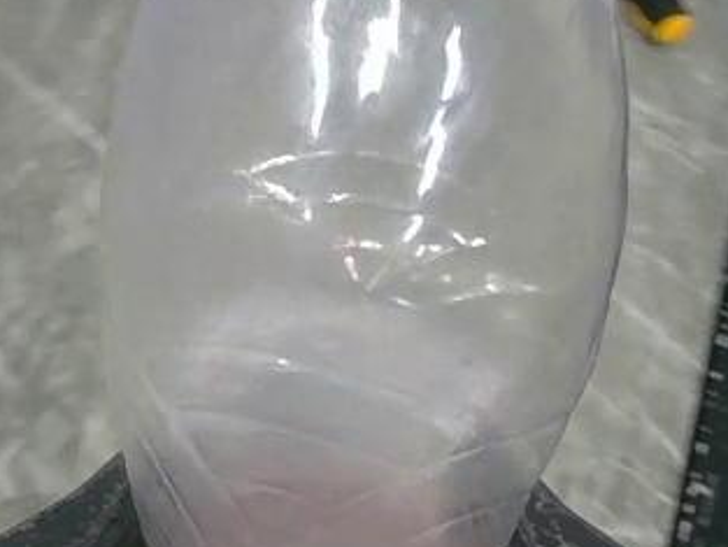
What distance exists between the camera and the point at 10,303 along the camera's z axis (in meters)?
0.456

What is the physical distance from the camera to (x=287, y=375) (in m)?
0.086

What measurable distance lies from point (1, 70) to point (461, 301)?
1.564ft

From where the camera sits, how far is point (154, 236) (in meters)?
0.093

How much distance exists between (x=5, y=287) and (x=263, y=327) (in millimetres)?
402

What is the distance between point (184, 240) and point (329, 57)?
0.021 m

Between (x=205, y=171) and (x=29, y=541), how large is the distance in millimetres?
40

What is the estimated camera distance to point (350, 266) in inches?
3.36

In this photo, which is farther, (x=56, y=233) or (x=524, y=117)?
(x=56, y=233)

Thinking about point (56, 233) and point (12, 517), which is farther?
point (56, 233)

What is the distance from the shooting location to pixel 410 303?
3.36 inches

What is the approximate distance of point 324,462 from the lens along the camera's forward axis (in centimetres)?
8.6

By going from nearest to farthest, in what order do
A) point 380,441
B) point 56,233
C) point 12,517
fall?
point 380,441
point 12,517
point 56,233

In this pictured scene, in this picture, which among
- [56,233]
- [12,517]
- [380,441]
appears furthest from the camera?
[56,233]

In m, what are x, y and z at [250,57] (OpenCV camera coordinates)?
(-0.010, -0.018, 0.088)

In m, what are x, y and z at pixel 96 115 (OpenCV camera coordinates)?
(-0.133, -0.078, 0.508)

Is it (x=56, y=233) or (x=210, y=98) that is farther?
(x=56, y=233)

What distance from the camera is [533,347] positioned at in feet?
0.289

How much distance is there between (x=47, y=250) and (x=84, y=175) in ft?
0.143

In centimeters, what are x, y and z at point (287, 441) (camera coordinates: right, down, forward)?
(-0.7, 1.5, 8.7)

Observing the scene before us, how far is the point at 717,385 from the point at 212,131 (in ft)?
1.495

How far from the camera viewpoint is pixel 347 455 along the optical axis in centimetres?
8.6

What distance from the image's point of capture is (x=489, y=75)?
84mm
